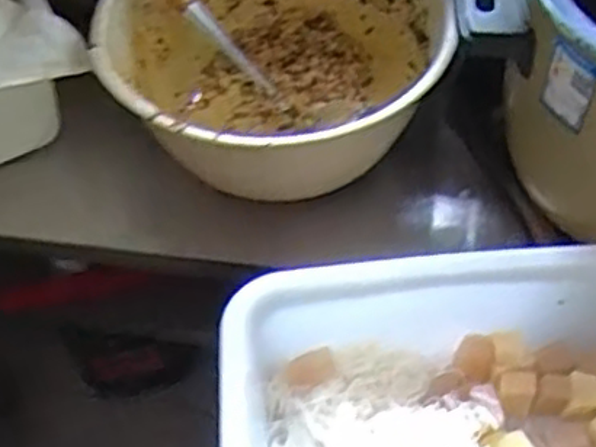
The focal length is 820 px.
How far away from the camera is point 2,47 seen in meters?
0.732

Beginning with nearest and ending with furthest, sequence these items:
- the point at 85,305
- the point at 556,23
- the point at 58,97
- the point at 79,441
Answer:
1. the point at 556,23
2. the point at 58,97
3. the point at 85,305
4. the point at 79,441

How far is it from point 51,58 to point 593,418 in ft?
1.791

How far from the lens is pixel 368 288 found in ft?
1.940

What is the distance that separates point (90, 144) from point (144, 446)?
4.803 ft

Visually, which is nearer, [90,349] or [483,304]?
[483,304]

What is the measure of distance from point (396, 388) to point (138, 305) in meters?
0.535

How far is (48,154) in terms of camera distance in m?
0.812

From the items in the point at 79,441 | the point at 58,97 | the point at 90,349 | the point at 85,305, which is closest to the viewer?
the point at 58,97

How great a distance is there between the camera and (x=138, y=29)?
79.9 cm

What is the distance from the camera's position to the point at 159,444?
2.098 meters

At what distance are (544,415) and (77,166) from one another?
19.88 inches

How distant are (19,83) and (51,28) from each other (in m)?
0.072

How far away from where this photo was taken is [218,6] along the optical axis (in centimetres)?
88.3

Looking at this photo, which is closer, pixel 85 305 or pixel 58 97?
pixel 58 97

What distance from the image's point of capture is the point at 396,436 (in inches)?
22.91

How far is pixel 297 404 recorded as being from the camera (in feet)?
1.970

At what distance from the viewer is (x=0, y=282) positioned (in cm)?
108.4

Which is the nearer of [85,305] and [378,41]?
[378,41]

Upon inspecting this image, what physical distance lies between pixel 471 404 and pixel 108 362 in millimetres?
939

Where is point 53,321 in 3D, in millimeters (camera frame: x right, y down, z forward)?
(-371, 149, 1226)

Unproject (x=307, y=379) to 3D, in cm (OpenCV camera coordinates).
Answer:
(0.7, 12.0, 62.1)

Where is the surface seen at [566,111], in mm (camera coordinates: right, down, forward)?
(199, -83, 612)
